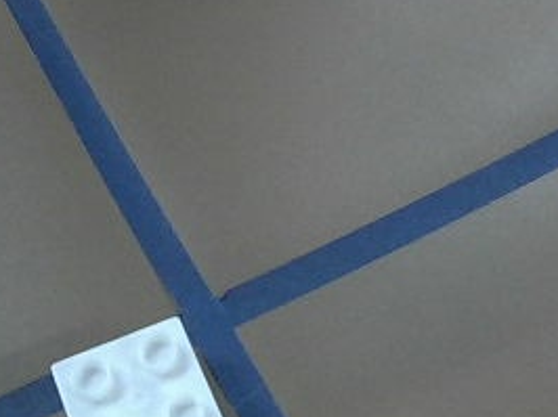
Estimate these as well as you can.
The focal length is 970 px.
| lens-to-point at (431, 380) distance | 0.24 m |
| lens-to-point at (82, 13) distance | 0.30 m |
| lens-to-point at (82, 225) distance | 0.26 m |
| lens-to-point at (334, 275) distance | 0.26 m |
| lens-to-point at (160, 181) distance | 0.27 m |
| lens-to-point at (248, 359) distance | 0.24 m |
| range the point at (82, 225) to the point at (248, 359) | 0.06 m |
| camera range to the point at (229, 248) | 0.26 m |
